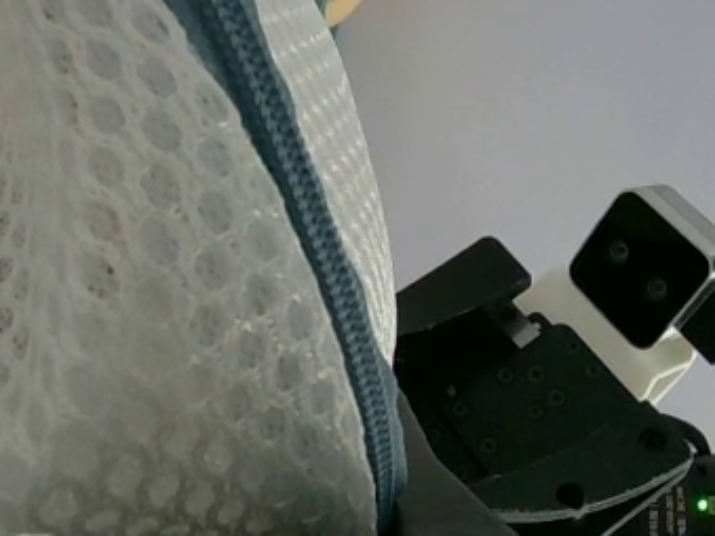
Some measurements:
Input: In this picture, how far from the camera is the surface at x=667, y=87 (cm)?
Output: 77.1 cm
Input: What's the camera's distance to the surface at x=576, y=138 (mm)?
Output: 790 mm
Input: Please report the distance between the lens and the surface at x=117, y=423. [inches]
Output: 3.1 in
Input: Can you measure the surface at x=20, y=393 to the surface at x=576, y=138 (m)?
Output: 0.763 m
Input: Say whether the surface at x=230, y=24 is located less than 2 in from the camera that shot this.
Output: no
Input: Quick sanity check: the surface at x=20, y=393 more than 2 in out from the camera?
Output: yes
